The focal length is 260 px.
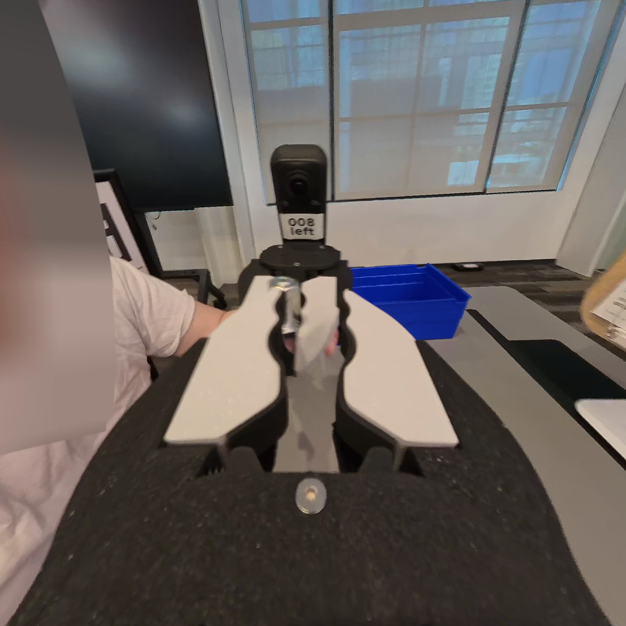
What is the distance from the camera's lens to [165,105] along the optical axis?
131.3 cm

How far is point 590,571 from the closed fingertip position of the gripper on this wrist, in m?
0.364

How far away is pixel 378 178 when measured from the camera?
8.823ft

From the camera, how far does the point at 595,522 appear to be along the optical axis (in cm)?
27.0

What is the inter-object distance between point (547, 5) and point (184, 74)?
287.5cm

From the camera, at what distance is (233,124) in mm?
2353

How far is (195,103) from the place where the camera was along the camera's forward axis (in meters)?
1.313

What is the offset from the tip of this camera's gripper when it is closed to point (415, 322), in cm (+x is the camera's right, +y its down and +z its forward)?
(20.9, 2.9, 38.9)

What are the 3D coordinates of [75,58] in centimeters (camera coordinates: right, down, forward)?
(-110.3, -118.3, 122.1)

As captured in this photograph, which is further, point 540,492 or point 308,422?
point 308,422

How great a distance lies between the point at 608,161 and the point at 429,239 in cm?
156.7

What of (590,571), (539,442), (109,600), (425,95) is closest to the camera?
(109,600)

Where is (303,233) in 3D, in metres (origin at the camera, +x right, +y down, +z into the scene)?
(-0.009, -0.076, 0.251)

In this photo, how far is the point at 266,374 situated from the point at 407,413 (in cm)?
4.1

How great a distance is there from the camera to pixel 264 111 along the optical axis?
96.34 inches

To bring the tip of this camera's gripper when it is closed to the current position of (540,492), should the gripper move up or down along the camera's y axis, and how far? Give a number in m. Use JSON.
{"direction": "down", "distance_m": 0.046}

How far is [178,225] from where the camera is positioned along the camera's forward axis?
2.823 m

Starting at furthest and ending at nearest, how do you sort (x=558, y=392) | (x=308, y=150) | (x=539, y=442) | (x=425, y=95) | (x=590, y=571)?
1. (x=425, y=95)
2. (x=558, y=392)
3. (x=539, y=442)
4. (x=590, y=571)
5. (x=308, y=150)

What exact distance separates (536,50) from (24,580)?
12.317ft

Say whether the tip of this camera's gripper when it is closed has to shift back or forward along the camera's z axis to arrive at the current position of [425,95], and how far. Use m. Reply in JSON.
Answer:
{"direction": "forward", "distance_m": 2.216}

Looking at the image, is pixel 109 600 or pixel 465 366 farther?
pixel 465 366

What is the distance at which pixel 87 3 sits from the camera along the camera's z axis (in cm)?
114.1

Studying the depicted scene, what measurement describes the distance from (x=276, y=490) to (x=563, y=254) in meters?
3.976

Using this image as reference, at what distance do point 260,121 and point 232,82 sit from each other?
0.344m

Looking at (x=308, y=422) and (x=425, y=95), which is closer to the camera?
(x=308, y=422)

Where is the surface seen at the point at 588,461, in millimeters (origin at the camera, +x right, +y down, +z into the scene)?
(337, 183, 322)

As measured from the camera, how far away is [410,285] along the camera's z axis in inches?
27.83
